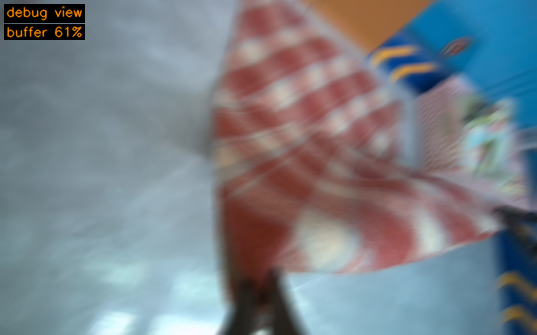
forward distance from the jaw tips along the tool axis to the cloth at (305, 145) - 238 mm
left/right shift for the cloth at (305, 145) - 78 mm right
